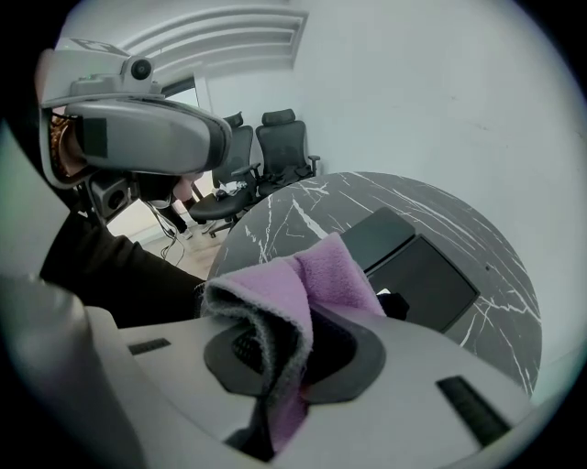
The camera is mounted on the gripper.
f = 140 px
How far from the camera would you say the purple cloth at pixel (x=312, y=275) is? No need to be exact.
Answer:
It's about 111 millimetres away.
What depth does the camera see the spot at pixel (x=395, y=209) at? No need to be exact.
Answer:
About 300 millimetres.
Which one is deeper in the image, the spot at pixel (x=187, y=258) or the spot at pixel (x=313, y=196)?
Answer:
The spot at pixel (x=187, y=258), it's more distant.
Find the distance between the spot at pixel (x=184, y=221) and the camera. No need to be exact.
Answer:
Close to 1395 millimetres.
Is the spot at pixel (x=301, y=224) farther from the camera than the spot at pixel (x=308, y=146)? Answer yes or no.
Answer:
no
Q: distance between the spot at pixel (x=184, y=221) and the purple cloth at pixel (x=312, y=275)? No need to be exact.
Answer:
Close to 1888 millimetres.
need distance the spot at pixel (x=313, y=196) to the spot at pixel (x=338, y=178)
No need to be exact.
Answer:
I'd say 168 millimetres.
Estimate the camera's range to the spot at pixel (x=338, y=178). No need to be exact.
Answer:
467 millimetres.
